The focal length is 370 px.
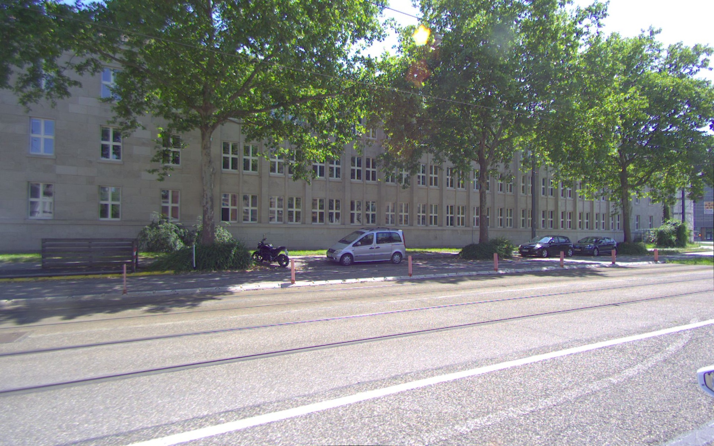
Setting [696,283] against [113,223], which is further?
[113,223]

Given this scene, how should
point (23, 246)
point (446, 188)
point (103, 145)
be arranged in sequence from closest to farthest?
point (23, 246), point (103, 145), point (446, 188)

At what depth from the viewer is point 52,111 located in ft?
68.6

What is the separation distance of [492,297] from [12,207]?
25.2 metres

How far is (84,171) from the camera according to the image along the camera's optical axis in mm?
21598

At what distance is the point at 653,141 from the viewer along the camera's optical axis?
1053 inches

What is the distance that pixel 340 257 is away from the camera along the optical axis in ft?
58.6

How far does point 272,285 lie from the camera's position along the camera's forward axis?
9.38 metres

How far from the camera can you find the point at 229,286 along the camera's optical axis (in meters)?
9.03

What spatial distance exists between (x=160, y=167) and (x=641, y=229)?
170 feet

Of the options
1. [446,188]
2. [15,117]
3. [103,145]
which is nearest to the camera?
[15,117]

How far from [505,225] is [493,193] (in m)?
3.45

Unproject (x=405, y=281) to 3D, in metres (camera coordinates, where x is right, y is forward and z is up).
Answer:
(1.27, 10.10, -1.48)

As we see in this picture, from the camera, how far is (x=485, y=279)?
10767 mm

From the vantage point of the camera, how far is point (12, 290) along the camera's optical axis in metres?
8.29

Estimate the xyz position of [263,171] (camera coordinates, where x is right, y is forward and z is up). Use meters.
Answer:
(-6.96, 26.40, 3.75)

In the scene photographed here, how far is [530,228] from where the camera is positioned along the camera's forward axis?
32423 mm

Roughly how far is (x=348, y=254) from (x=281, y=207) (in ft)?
36.5

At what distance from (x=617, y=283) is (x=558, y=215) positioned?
35.8 metres

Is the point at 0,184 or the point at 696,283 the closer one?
the point at 696,283

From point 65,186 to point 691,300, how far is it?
91.2ft

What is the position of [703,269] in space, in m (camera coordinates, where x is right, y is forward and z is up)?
(13.37, 14.26, -1.64)

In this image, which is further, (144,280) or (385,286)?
(144,280)
